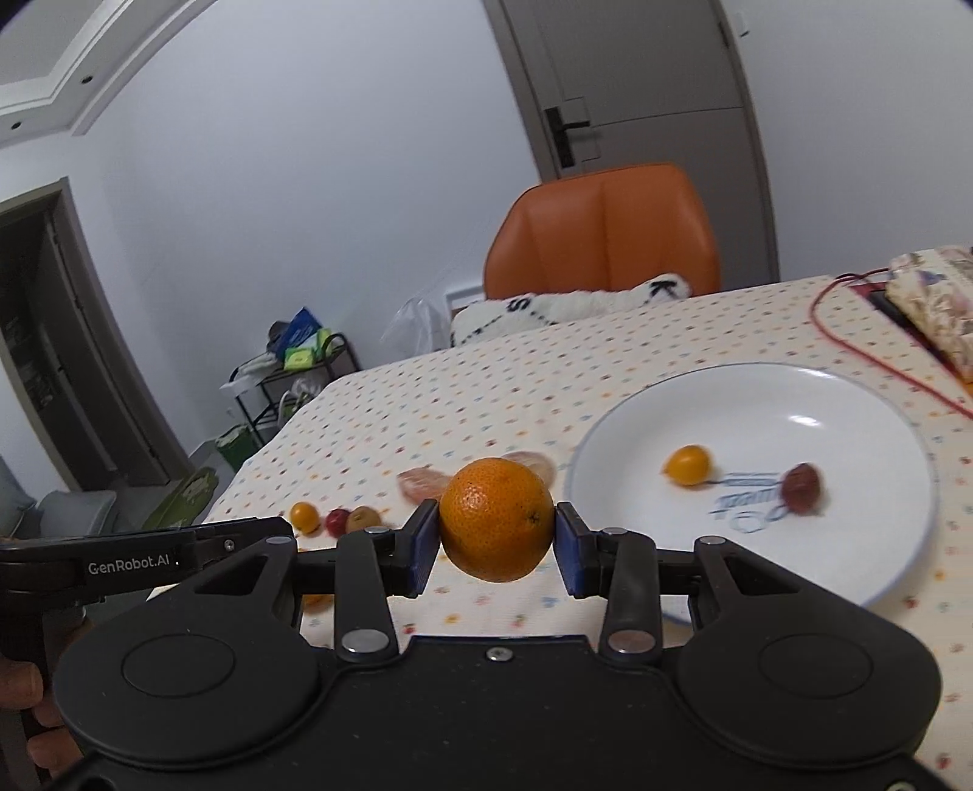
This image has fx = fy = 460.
| breadth of the orange | 1.3 inches. |
| the plate range from camera | 6.0 inches. |
